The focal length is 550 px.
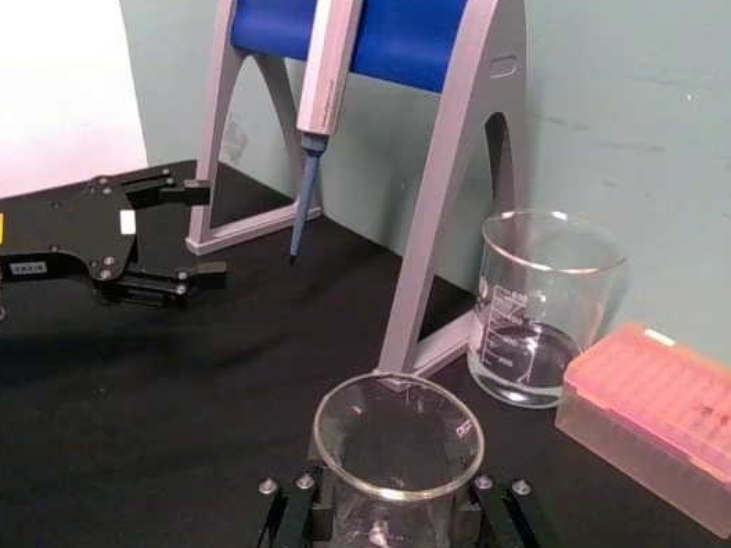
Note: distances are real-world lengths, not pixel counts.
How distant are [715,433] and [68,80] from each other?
3.351 feet

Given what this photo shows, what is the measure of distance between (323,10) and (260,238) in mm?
287

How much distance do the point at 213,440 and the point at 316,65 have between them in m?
0.261

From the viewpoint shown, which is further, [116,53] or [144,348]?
[116,53]

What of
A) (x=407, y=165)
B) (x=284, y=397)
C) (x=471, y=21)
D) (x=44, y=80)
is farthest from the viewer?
(x=44, y=80)

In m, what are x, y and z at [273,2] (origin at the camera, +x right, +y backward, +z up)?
(-0.076, -0.447, 0.226)

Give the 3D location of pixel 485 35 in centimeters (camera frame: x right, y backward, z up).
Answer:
(6.8, -30.7, 13.6)

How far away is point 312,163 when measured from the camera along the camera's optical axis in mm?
409

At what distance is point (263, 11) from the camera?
457 mm

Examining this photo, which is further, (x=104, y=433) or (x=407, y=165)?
(x=407, y=165)

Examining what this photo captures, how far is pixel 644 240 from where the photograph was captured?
0.382 meters

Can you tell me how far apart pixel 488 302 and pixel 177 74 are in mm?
688

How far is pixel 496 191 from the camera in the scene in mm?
409

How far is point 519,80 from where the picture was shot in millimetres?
346

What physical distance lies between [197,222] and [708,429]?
46.3 centimetres

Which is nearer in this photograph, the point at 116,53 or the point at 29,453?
the point at 29,453

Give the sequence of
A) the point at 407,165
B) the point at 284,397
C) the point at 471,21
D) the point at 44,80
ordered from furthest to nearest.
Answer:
the point at 44,80 > the point at 407,165 > the point at 284,397 > the point at 471,21

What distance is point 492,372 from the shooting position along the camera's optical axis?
0.387 meters

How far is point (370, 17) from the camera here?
1.223 ft

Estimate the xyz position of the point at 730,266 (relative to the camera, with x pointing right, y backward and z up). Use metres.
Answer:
(0.233, -0.346, 0.005)

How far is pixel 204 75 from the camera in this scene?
780 millimetres

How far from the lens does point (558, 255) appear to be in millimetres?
403

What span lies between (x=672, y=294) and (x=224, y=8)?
0.437 metres
